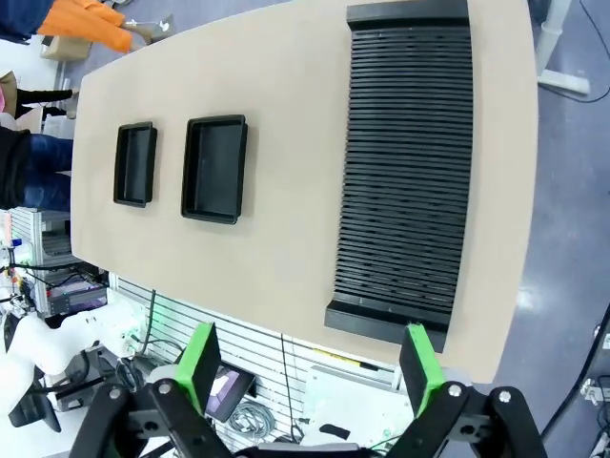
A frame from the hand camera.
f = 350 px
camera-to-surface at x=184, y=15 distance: 1.748 meters
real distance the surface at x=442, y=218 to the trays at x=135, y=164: 0.683 meters
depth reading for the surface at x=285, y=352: 0.751 meters
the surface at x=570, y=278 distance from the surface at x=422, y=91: 1.135 meters
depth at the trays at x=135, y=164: 0.739 meters
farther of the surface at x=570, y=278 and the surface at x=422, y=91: the surface at x=570, y=278
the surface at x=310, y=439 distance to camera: 0.536 meters
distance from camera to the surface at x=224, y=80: 0.597 meters
